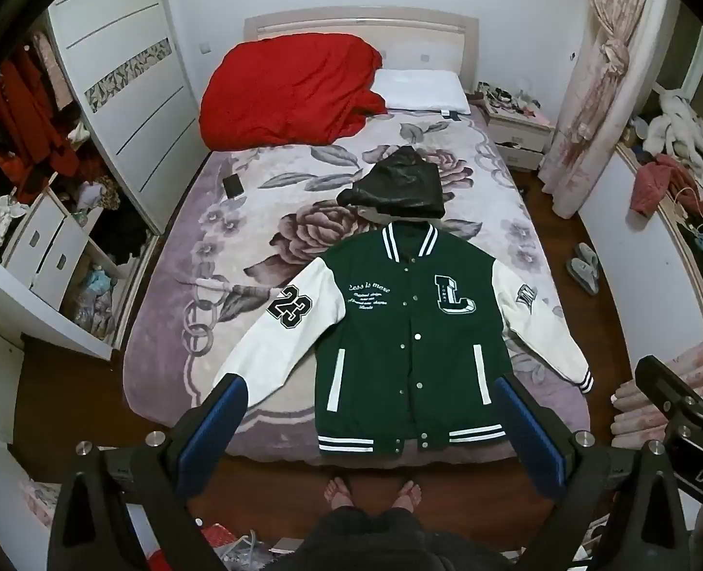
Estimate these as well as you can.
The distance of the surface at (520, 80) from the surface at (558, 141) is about 50 centimetres.
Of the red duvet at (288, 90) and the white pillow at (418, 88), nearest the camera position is the red duvet.
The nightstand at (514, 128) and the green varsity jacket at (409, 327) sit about 155 centimetres from each other.
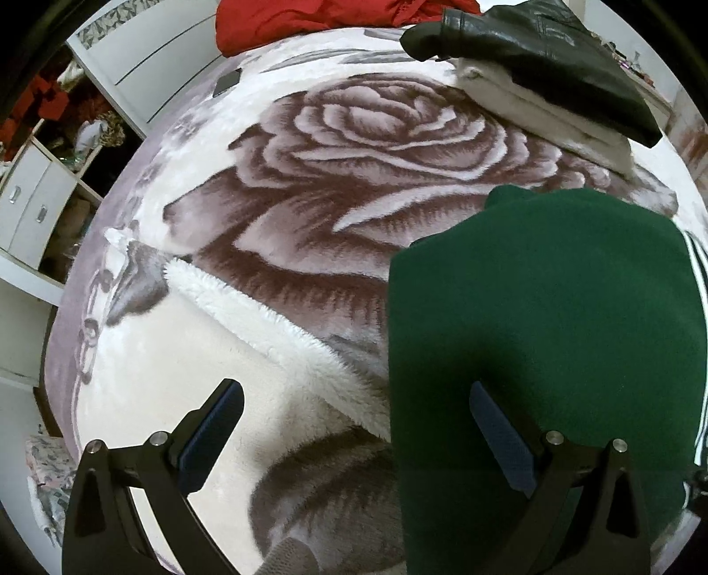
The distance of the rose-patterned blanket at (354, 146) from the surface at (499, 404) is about 26 centimetres.
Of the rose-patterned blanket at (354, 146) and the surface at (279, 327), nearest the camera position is the surface at (279, 327).
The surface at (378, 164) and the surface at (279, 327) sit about 17 centimetres from each other.
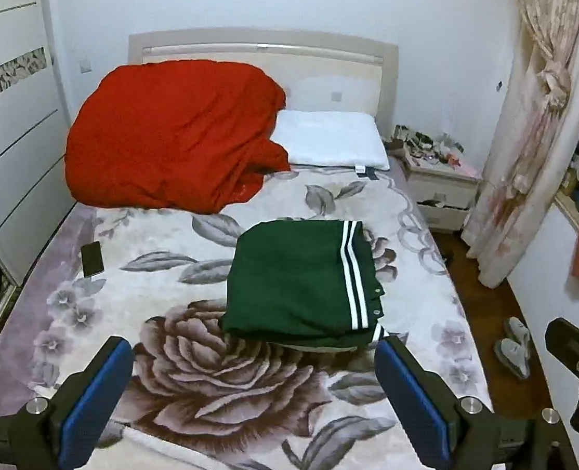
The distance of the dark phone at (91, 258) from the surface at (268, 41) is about 124 centimetres.
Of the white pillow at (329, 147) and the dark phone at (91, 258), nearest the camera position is the dark phone.
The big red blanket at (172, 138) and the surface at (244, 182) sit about 31 centimetres from each other.
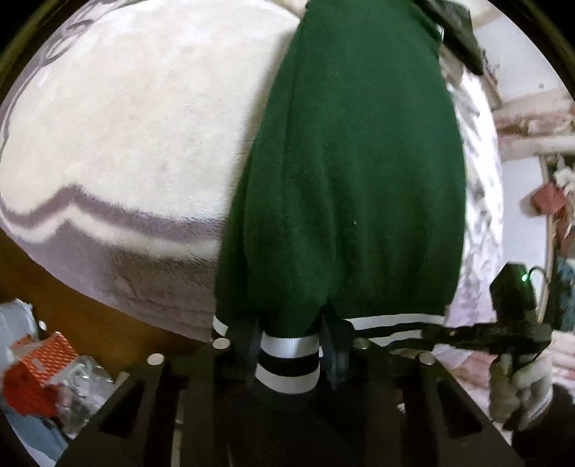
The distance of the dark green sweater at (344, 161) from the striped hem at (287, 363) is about 11 centimetres.
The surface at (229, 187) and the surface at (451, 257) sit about 19 centimetres from each other.
